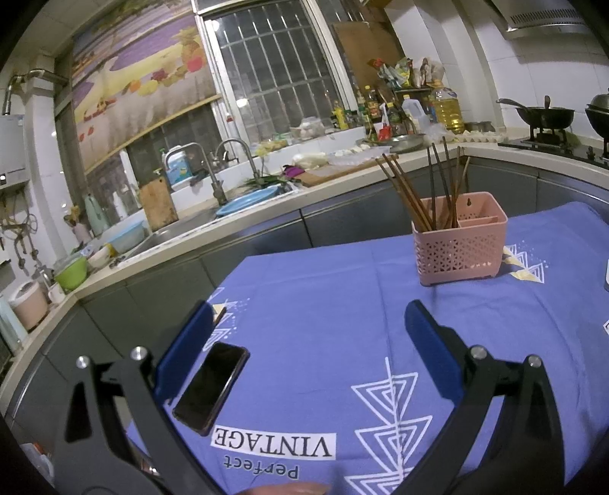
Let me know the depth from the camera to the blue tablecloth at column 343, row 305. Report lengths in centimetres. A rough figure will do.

38 centimetres.

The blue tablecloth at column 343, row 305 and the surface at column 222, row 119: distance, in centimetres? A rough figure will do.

118 centimetres.

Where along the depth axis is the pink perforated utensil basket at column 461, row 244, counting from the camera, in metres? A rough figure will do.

0.30 metres.

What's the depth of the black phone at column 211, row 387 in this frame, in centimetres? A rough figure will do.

28 centimetres.

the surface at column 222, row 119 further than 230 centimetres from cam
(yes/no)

No.

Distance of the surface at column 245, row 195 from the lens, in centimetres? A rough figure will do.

104 centimetres.

